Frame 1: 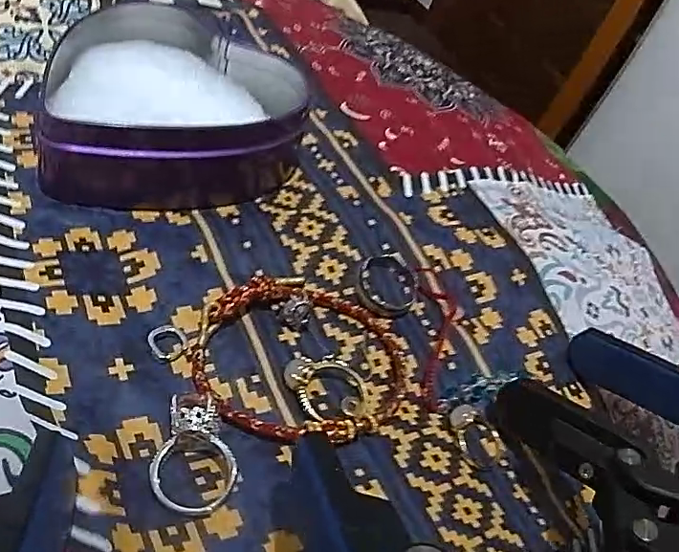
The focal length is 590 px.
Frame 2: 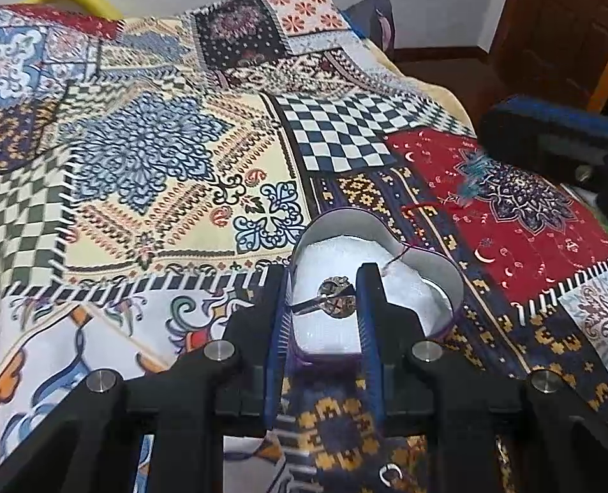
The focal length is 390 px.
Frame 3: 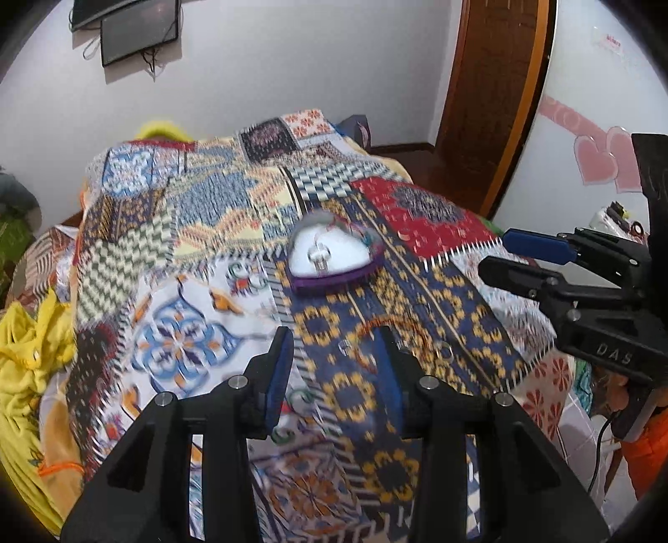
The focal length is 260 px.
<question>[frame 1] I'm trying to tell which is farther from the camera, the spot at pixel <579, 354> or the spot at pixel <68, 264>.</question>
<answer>The spot at pixel <579, 354>.</answer>
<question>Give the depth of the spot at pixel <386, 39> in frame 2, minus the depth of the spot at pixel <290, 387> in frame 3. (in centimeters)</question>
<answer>109.9 cm.</answer>
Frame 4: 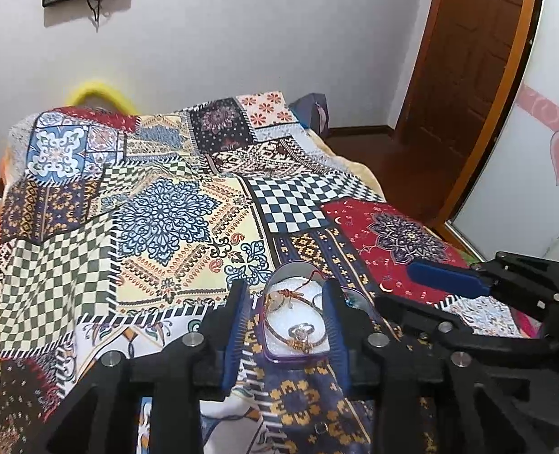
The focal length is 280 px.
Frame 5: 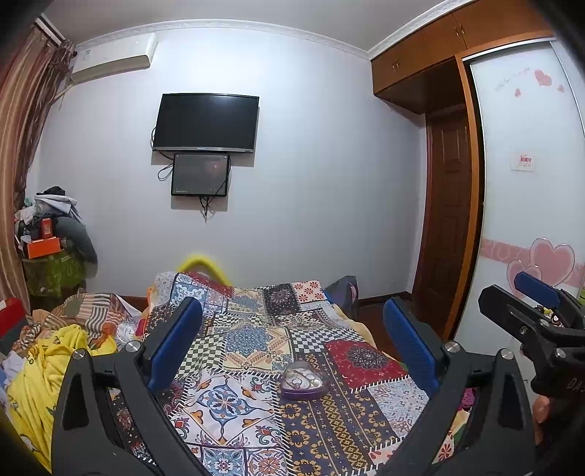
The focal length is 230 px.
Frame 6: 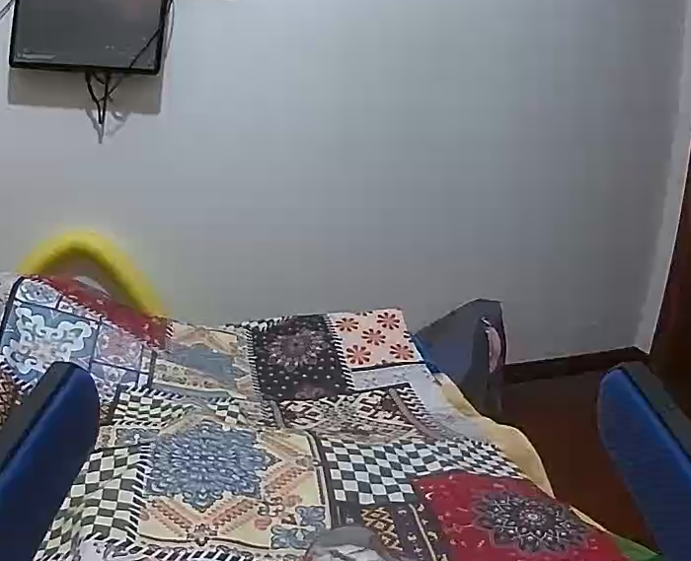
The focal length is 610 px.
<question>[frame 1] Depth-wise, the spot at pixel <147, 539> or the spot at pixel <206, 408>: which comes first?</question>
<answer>The spot at pixel <147, 539>.</answer>
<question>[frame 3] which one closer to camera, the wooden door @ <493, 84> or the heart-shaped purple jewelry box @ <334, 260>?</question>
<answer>The heart-shaped purple jewelry box.</answer>
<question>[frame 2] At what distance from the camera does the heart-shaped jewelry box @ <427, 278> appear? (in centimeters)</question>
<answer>Roughly 22.0 cm.</answer>
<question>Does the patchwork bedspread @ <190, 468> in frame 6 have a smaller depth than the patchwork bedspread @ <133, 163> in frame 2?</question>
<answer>No.</answer>
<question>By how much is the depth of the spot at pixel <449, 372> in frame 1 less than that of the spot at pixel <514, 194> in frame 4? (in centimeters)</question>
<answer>63.4 cm.</answer>
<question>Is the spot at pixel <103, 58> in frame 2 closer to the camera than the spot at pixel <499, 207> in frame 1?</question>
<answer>No.</answer>
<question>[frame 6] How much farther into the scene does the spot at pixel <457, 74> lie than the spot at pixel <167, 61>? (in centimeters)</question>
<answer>Roughly 25.7 cm.</answer>
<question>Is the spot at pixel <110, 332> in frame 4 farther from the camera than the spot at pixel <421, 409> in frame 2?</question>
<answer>Yes.</answer>
